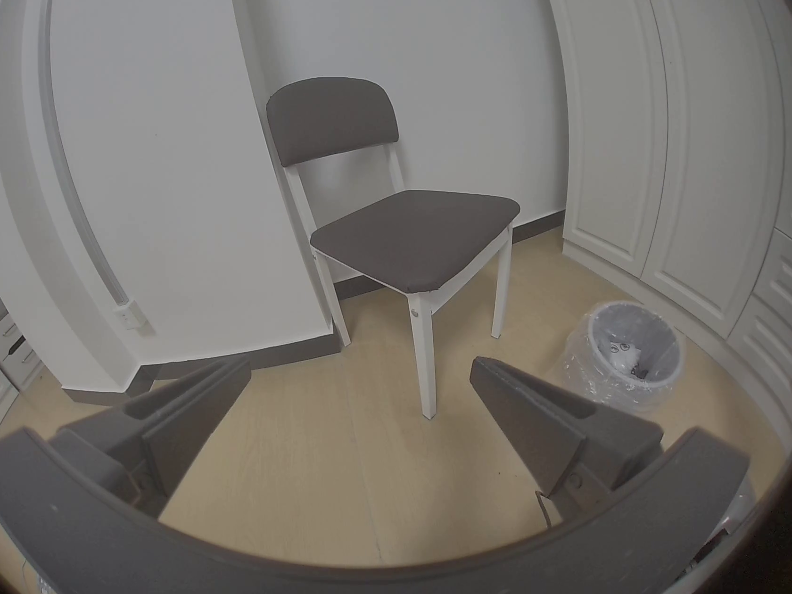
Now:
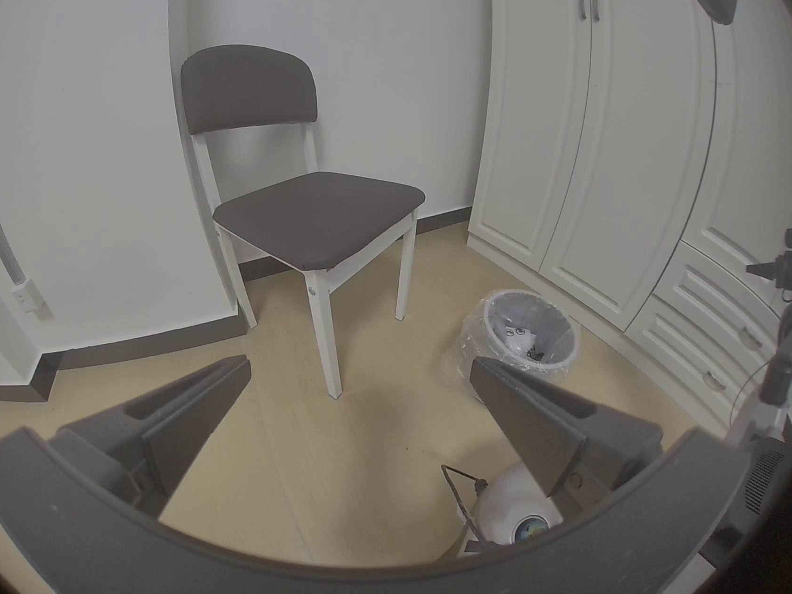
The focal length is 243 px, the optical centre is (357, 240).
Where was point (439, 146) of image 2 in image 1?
[523, 149]
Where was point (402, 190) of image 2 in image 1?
[495, 202]
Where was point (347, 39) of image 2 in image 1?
[414, 56]
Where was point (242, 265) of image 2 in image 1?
[336, 285]
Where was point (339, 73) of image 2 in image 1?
[412, 90]
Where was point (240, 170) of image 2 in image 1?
[330, 194]
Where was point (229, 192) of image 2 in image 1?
[323, 217]
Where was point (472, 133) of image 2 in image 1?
[554, 131]
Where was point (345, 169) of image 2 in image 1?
[431, 184]
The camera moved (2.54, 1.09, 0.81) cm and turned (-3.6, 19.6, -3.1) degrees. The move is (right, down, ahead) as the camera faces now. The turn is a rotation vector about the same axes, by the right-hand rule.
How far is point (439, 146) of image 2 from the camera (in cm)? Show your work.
Match in image 1: (523, 149)
Lens distortion: too large to triangulate
Estimated depth ≈ 108.4 cm
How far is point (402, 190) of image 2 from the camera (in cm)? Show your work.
Match in image 1: (495, 202)
Lens distortion: too large to triangulate
Estimated depth ≈ 56.8 cm
